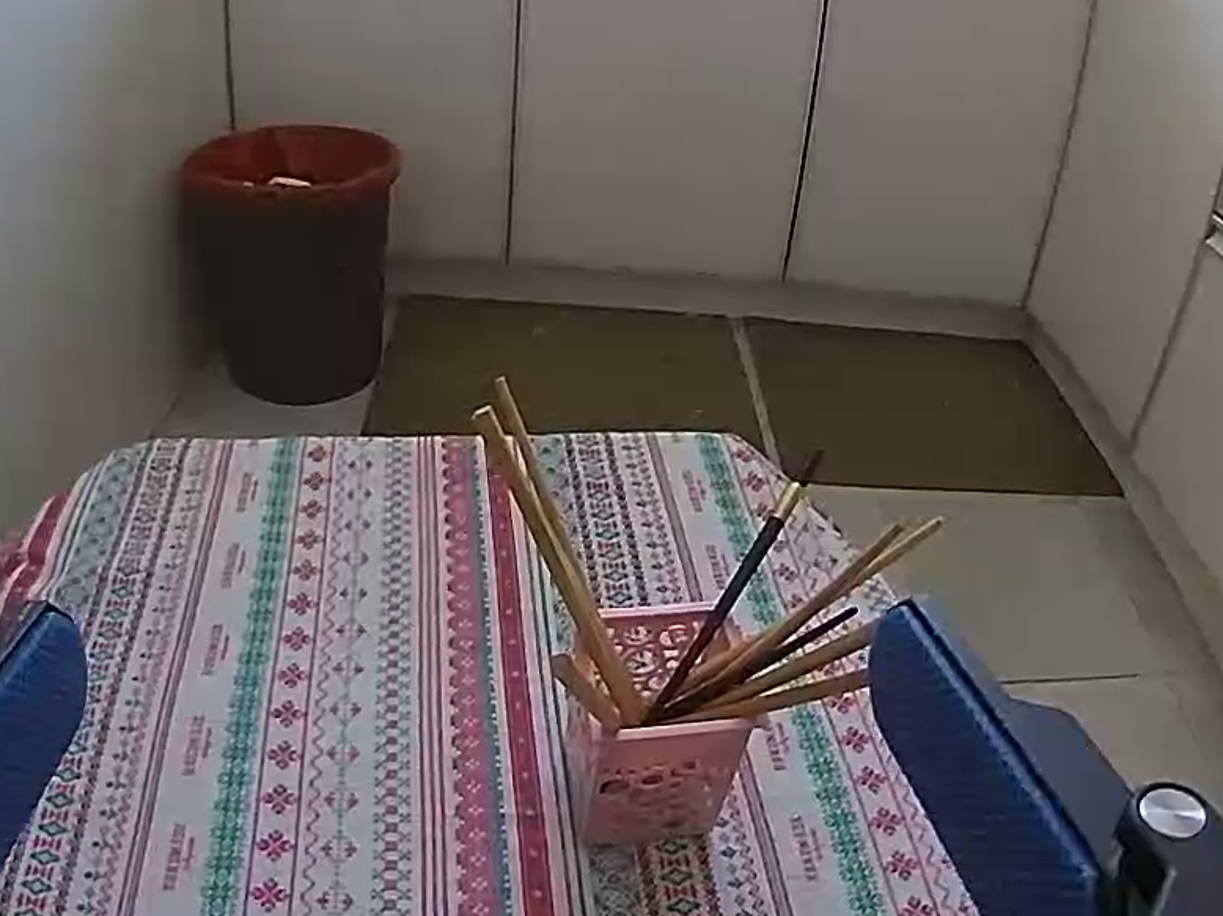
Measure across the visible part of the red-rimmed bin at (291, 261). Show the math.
Actual size: about 37.7 cm
Edges: (289, 124), (289, 406)
Size in pixels = 406 - 124 = 282 px
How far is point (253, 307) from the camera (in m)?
1.17
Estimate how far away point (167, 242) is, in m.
1.15
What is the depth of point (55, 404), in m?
0.89
